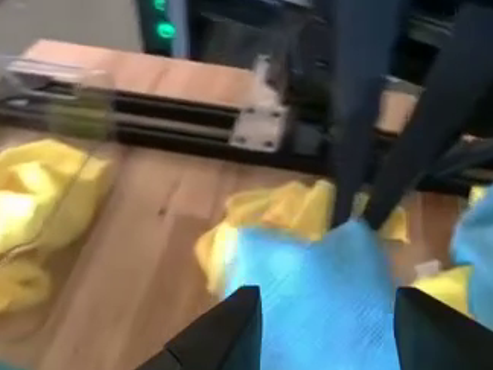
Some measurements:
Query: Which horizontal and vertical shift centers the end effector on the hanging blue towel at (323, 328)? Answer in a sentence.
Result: Slide 2 millimeters to the left and 10 millimeters down.
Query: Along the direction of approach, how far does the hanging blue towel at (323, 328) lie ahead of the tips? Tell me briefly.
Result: 11 millimeters or so.
